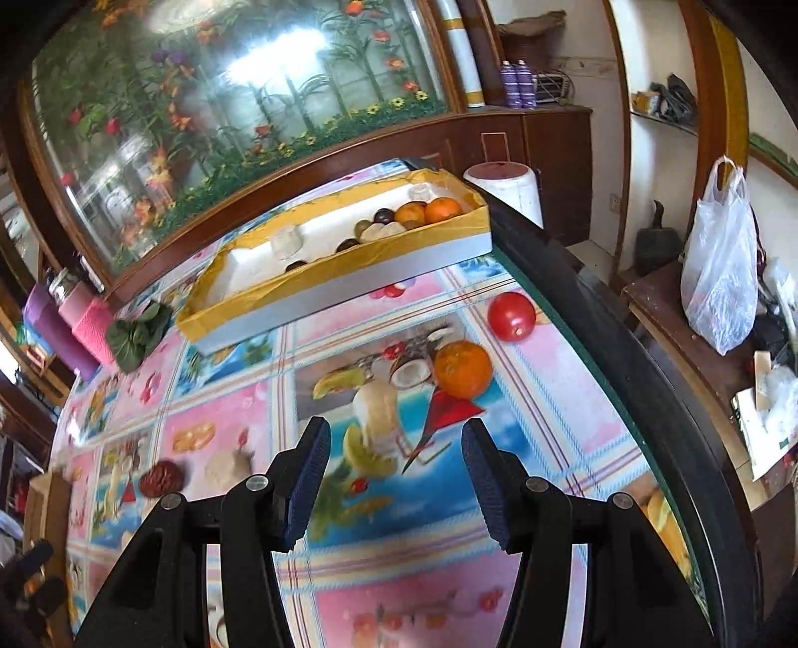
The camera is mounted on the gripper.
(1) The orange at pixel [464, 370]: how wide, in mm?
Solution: 30 mm
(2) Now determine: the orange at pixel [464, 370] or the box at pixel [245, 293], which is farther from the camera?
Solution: the box
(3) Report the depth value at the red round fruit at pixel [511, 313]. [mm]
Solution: 165 mm
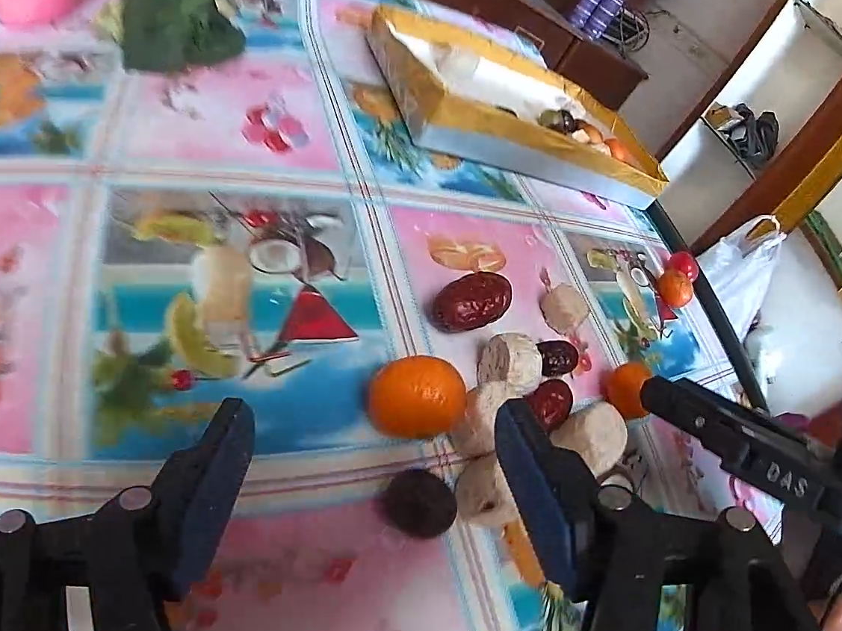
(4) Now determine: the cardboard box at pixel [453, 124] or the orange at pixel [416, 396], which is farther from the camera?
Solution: the cardboard box
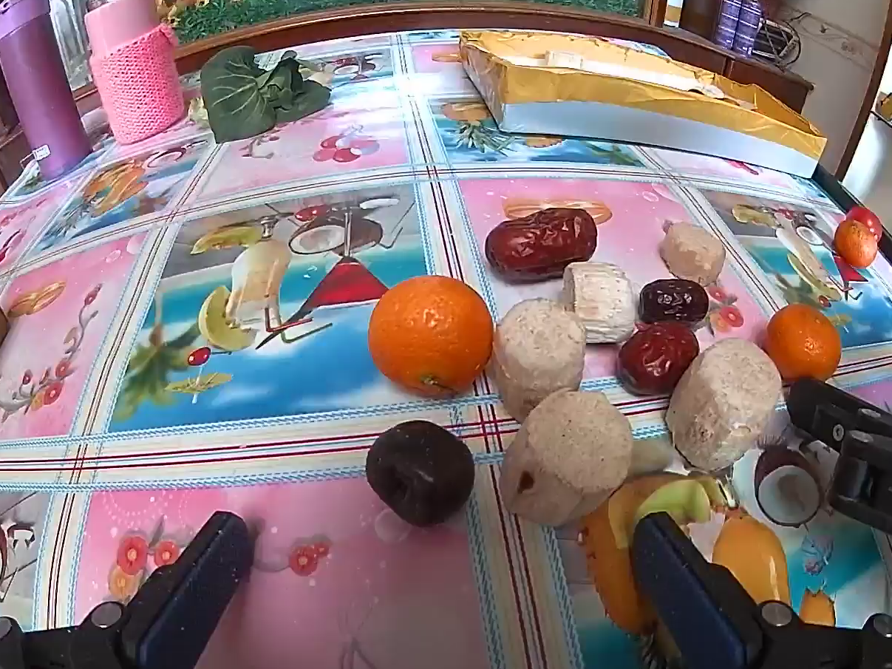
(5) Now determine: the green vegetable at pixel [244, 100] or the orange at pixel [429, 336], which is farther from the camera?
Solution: the green vegetable
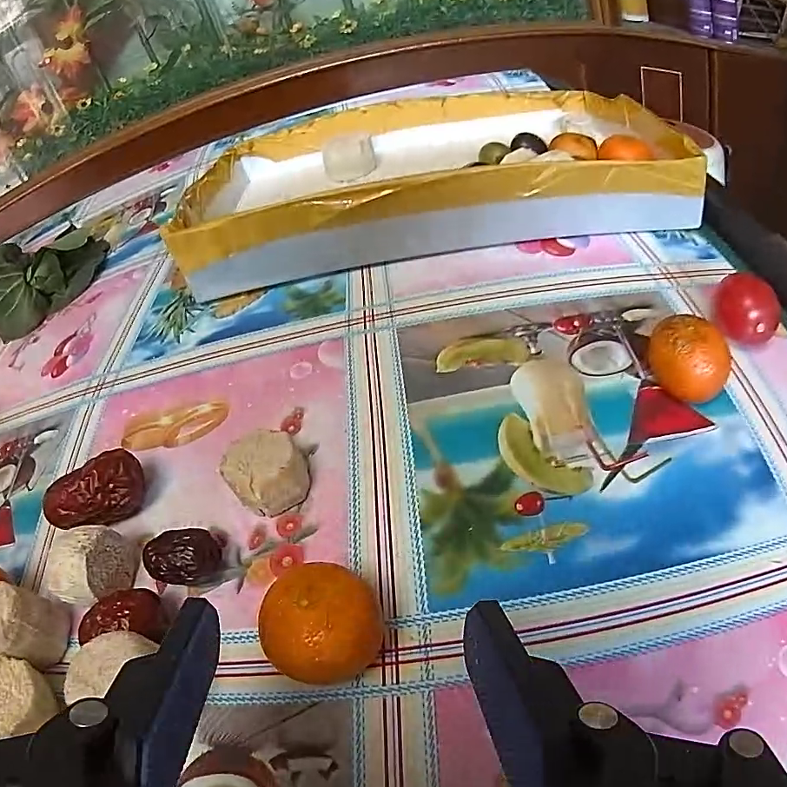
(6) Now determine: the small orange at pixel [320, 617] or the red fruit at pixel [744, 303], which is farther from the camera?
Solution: the red fruit
